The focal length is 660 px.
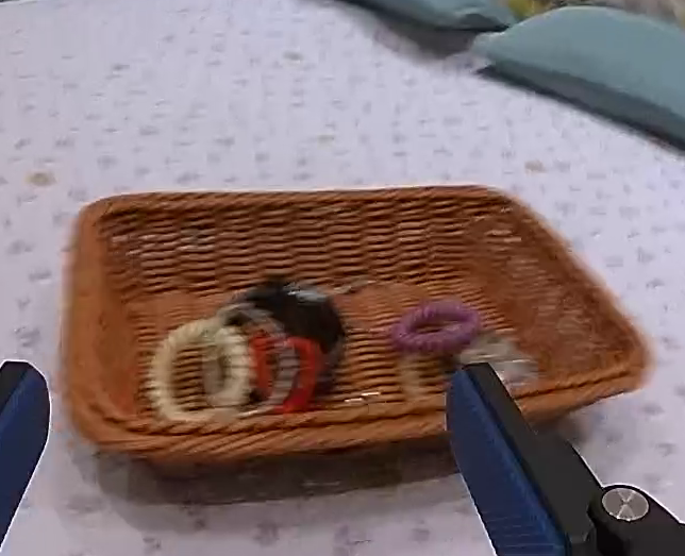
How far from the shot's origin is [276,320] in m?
0.329

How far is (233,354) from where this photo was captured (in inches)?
11.81

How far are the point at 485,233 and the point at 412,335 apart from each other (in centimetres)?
11.8

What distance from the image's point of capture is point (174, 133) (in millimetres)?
579

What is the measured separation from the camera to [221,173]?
530 millimetres

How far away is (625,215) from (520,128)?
18.0cm

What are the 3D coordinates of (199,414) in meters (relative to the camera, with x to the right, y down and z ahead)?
(-0.065, 0.064, 0.296)

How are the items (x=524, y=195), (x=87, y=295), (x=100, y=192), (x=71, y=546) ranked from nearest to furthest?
(x=71, y=546)
(x=87, y=295)
(x=100, y=192)
(x=524, y=195)

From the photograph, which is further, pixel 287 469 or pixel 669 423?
pixel 669 423

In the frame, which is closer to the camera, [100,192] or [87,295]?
[87,295]

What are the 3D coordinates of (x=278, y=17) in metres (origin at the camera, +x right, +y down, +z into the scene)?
(-0.085, -0.362, 0.865)

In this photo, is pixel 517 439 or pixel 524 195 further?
pixel 524 195

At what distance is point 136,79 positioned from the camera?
2.214 feet

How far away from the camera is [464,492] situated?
312 mm

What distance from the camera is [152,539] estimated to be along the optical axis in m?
0.255

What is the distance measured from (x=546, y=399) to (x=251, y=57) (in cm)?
63.5

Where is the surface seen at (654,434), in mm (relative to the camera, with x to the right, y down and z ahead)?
(189, 97, 357)

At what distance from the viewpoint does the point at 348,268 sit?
1.387ft

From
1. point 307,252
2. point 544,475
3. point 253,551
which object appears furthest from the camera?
point 307,252

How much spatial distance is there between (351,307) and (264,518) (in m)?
0.156

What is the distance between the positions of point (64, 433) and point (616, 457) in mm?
291

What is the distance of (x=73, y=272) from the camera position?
0.306 metres

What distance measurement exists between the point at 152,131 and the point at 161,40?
0.297m
